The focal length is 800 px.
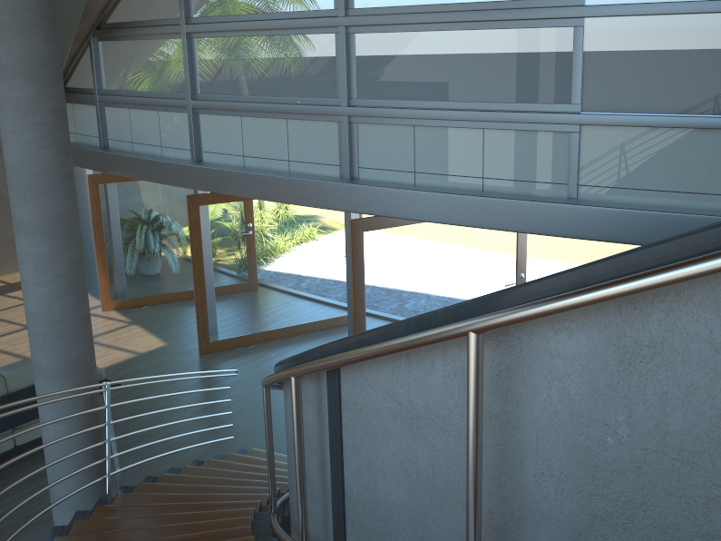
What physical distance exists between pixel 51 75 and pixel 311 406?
281 cm

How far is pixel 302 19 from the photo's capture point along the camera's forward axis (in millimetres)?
8271

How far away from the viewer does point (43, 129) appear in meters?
4.75

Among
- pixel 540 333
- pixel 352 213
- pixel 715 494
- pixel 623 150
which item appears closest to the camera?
pixel 715 494

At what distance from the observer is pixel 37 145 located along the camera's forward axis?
4.75 m

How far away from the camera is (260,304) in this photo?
10.2 meters

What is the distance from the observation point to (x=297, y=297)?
10377 millimetres

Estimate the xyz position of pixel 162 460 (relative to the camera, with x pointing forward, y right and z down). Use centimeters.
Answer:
(742, -179, 172)

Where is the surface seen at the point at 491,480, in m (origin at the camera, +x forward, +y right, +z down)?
(2.08, 0.34, 0.54)

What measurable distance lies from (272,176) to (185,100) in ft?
6.38

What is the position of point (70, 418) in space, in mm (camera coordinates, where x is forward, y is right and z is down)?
(4713, -1667, 846)

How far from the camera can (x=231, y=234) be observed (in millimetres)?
9766

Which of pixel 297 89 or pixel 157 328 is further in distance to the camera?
pixel 157 328

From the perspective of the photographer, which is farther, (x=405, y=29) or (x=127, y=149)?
(x=127, y=149)

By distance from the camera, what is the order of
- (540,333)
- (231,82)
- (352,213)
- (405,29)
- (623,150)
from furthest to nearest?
(231,82) > (352,213) > (405,29) > (623,150) > (540,333)

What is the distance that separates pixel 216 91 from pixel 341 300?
10.3 feet

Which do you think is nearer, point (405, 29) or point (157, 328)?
point (405, 29)

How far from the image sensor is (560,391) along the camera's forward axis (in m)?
1.83

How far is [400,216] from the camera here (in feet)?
25.5

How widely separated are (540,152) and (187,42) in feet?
15.6

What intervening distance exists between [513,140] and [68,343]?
13.7 feet

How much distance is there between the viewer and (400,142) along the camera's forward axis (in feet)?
26.0

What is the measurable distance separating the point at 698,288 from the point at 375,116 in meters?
6.65
